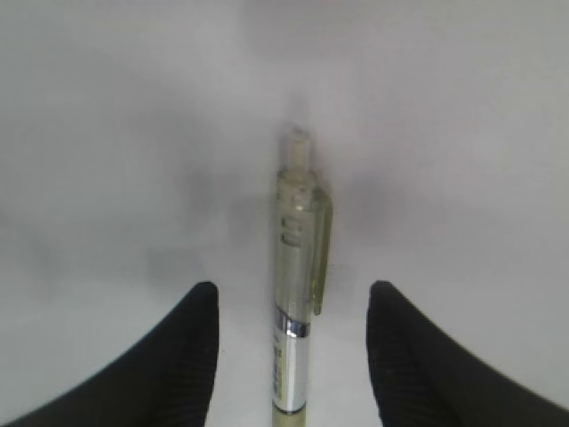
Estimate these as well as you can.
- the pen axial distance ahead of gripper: 8 millimeters
